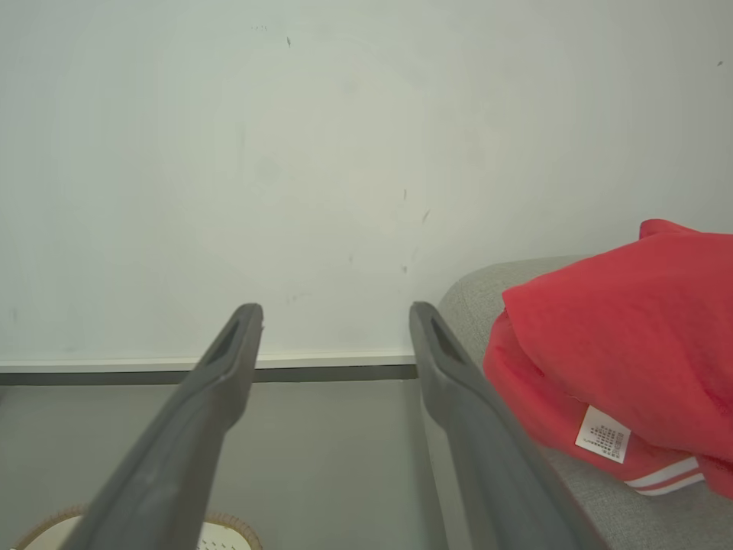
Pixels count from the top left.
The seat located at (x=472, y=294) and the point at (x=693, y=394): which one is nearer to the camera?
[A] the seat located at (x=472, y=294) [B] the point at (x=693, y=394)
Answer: [B] the point at (x=693, y=394)
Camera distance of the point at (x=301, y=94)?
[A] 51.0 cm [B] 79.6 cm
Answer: [A] 51.0 cm
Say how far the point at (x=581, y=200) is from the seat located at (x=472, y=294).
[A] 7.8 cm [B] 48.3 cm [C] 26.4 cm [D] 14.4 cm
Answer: [C] 26.4 cm
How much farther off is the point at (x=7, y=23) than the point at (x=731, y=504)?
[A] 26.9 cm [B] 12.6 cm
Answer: [A] 26.9 cm
